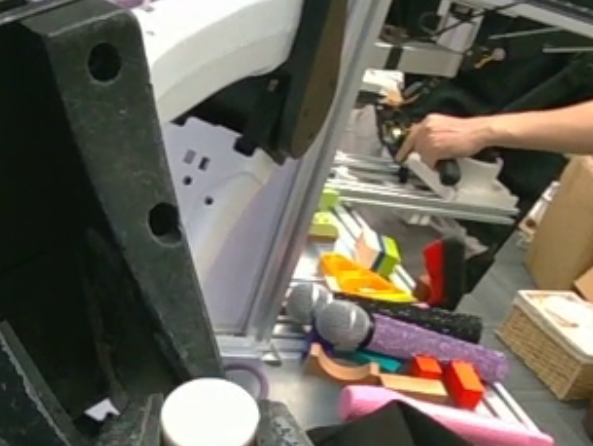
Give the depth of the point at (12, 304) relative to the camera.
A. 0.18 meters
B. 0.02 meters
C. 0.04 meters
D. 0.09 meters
A
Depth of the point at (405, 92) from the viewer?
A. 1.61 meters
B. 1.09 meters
A
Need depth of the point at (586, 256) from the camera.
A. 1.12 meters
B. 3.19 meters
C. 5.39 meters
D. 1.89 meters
B
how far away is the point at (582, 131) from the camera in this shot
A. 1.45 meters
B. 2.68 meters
A
